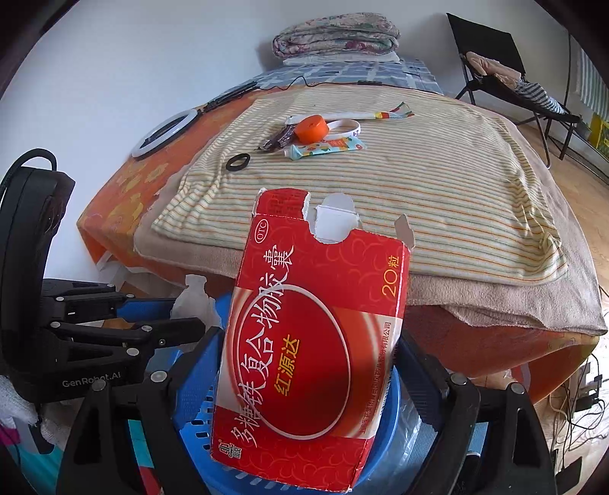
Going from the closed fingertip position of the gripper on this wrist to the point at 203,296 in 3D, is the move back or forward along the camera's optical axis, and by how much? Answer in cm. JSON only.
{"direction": "forward", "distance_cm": 3.6}

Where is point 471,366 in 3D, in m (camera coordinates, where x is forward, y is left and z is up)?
(0.239, -0.226, -0.139)

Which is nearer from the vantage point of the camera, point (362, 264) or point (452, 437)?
point (452, 437)

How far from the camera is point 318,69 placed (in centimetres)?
83.2

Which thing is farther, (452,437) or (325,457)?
(325,457)

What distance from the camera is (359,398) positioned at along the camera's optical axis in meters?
0.085

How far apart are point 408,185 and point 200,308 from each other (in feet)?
0.757

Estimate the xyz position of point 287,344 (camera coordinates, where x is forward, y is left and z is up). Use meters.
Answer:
(0.092, 0.008, -0.033)

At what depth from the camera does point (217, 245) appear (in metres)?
0.226

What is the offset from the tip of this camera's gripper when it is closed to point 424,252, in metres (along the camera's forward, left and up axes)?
(0.052, -0.100, 0.047)

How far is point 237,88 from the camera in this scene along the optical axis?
879mm

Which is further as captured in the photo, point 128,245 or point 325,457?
point 128,245

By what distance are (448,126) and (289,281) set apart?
0.399 metres

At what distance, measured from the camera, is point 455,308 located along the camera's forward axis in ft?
0.514

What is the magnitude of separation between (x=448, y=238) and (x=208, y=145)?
422 millimetres

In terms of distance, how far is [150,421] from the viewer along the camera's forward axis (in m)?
0.045

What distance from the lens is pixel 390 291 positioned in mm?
93

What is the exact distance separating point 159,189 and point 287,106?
298mm

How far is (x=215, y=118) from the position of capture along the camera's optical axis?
51.8 centimetres

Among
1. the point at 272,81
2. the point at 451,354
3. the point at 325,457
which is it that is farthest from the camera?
the point at 272,81

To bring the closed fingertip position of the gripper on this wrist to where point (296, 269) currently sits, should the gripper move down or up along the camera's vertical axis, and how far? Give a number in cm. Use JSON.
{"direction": "up", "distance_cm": 3.4}

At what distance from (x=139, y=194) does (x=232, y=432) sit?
0.470 metres

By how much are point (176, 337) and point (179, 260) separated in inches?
5.31

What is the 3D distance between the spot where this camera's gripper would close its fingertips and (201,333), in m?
0.080

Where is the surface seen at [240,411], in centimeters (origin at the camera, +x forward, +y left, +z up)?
(8.7, 3.0, -6.6)

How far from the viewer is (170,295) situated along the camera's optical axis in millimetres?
607

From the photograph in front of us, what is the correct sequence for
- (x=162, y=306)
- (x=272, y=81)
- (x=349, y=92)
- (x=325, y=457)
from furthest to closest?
(x=272, y=81), (x=349, y=92), (x=162, y=306), (x=325, y=457)
